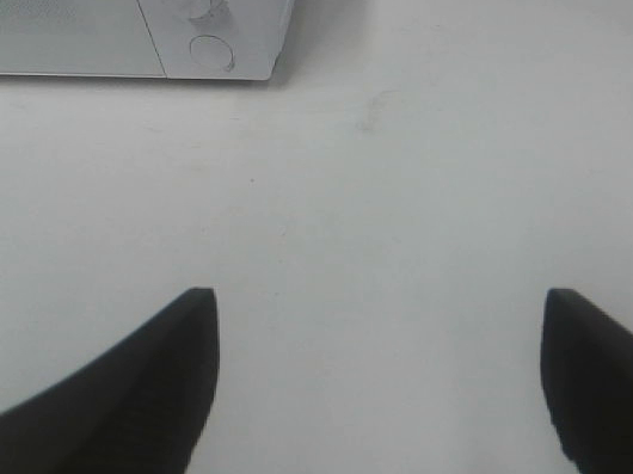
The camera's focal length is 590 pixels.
**Determine how far the end effector tips are from the microwave at (204,0).**
Something like 385 mm.

